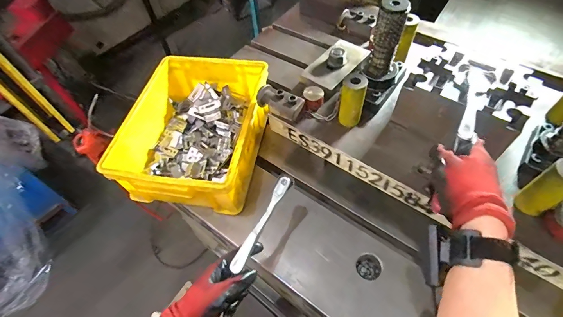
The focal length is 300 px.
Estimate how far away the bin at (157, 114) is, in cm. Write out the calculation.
Opposite edges: (97, 163), (255, 163)
True span parallel to the image plane ≈ 35.2 cm
Apparent span = 255 - 97 = 158 px
Depth = focal length × true span / apparent span = 300 × 35.2 / 158 = 66.8 cm
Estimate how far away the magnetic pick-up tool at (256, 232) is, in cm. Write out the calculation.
Opposite edges: (288, 176), (231, 272)
True span parallel to the image plane ≈ 17.5 cm
Apparent span = √((288 - 231)² + (272 - 176)²) = 112 px
Depth = focal length × true span / apparent span = 300 × 17.5 / 112 = 46.9 cm
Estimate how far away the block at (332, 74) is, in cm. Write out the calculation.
Opposite edges: (301, 76), (369, 51)
True span parallel to the image plane ≈ 15.4 cm
Apparent span = √((369 - 301)² + (76 - 51)²) = 72 px
Depth = focal length × true span / apparent span = 300 × 15.4 / 72 = 64.2 cm
